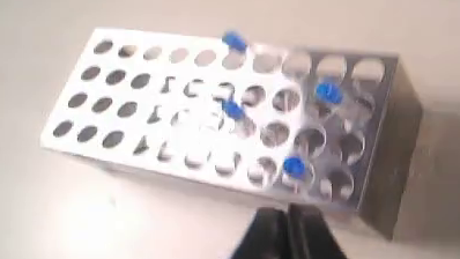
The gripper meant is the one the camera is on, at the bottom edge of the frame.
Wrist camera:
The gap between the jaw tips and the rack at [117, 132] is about 348 millimetres.
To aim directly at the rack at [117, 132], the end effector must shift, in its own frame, down.
